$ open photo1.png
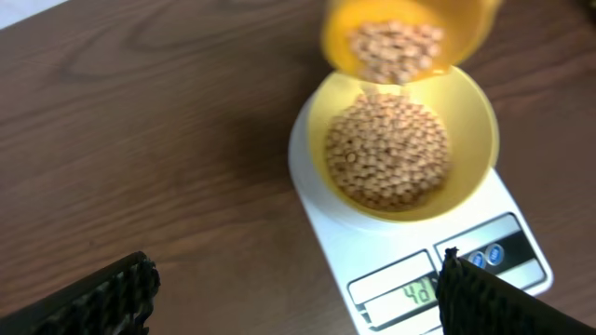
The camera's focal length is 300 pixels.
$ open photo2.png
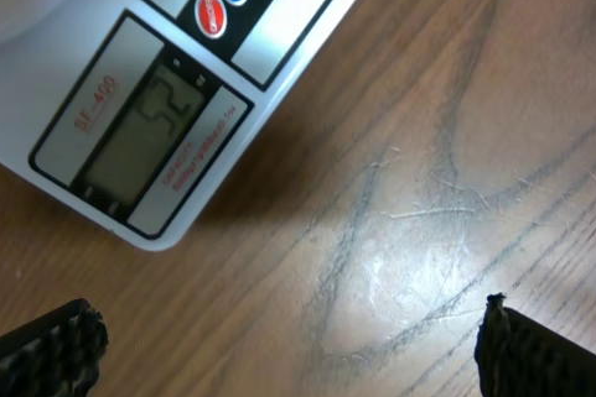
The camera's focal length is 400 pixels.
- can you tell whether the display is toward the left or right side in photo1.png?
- Right
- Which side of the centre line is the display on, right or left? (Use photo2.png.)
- Left
